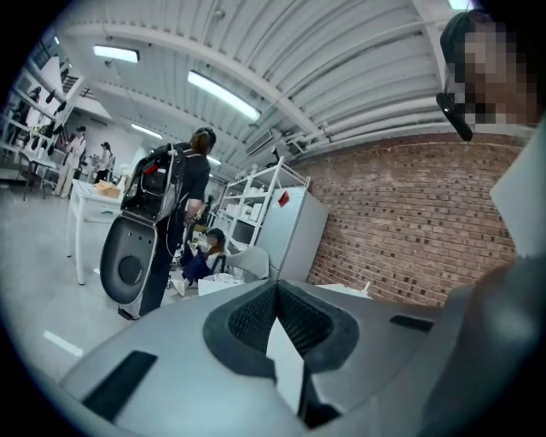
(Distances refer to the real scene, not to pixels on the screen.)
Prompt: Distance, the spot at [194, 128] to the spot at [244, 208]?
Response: 305 cm

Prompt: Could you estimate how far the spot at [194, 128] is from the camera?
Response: 288 cm

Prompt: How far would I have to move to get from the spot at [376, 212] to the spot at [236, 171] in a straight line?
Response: 514 cm

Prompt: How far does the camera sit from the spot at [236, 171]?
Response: 513 cm

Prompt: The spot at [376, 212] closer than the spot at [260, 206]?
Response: yes

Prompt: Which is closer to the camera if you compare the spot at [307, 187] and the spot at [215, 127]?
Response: the spot at [307, 187]

